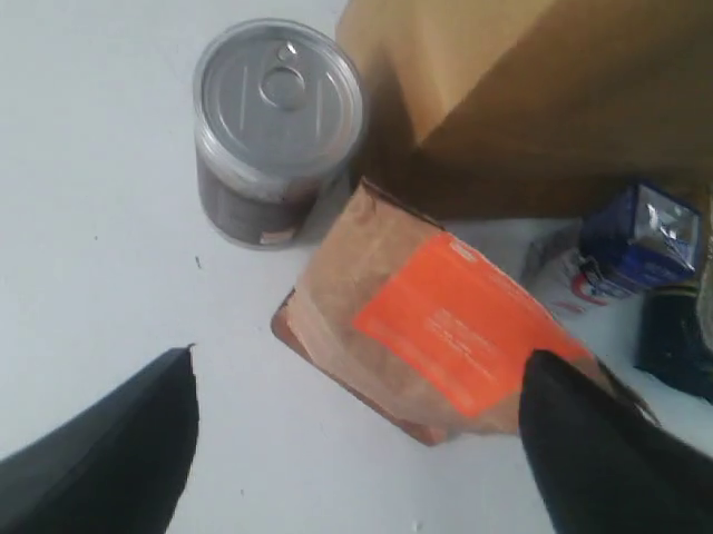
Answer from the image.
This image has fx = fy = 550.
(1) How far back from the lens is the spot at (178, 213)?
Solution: 0.329 m.
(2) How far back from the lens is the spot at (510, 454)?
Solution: 0.336 m.
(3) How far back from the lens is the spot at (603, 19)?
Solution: 0.145 m.
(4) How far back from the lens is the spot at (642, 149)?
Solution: 0.253 m.
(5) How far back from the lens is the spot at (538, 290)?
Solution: 0.353 m.
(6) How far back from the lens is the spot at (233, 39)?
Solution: 0.238 m.
